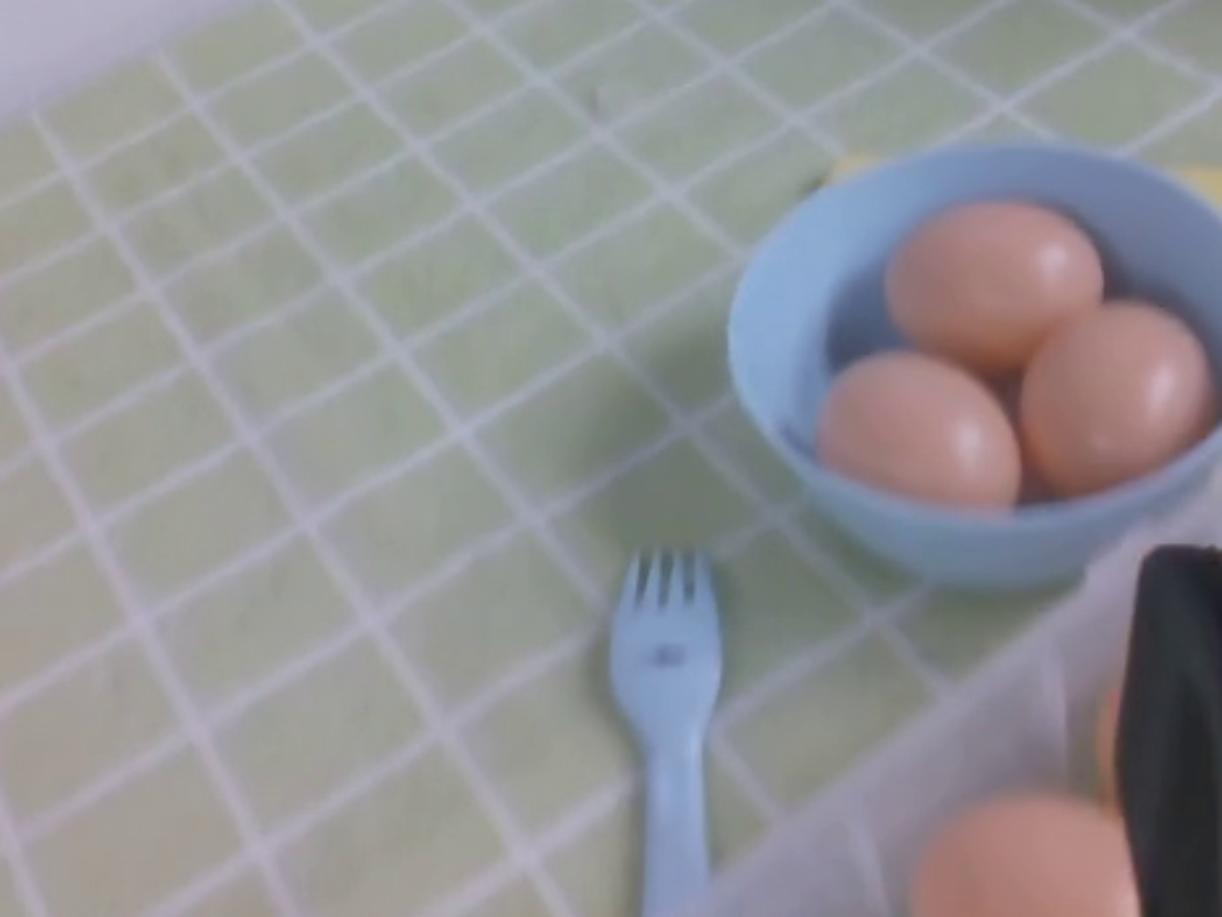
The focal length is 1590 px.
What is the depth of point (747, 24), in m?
0.534
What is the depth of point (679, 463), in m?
0.403
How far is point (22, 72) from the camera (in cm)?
57.6
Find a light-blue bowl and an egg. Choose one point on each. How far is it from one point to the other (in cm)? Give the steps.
Light-blue bowl: at (808, 313), depth: about 41.2 cm
Egg: at (989, 274), depth: about 39.0 cm
Difference in the image plane: about 4.3 cm
Depth difference = 41.2 - 39.0 = 2.2 cm
Total distance = sqrt(difference in the image plane^2 + depth difference^2) = sqrt(4.3^2 + 2.2^2) = 4.8 cm
